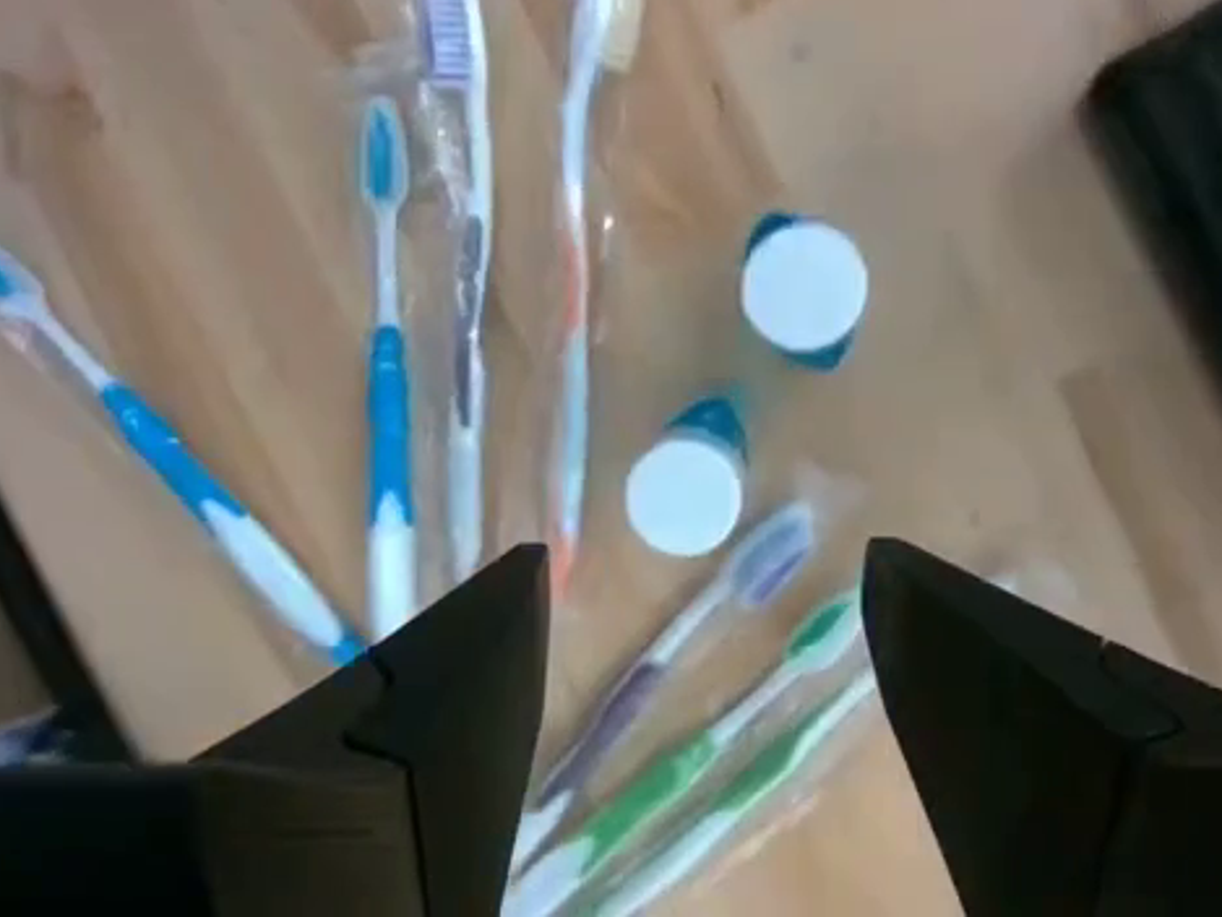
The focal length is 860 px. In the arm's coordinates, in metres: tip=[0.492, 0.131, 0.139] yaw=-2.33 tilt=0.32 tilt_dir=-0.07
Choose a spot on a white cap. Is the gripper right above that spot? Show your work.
White cap: at (683, 496)
Where the gripper would land: (781, 451)
Error right in the image ≈ -0.014 m
Error up in the image ≈ 0.002 m
Image right, in the arm's axes = (cos(yaw), sin(yaw)) = (cos(-2.33), sin(-2.33)) = (-0.688, -0.725)
Image up, in the arm's axes = (-sin(yaw), cos(yaw)) = (0.725, -0.688)
Move = error right × image right + error up × image up = -0.014 × (-0.688, -0.725) + 0.002 × (0.725, -0.688) = (0.011, 0.009) m
Target = tip + move = (0.492, 0.131) + (0.011, 0.009) = (0.503, 0.140) m
Length of the move = √(0.011² + 0.009²) = 0.014 m
Lined up (within 0.02 m)? 0.014 < 0.02, so yes
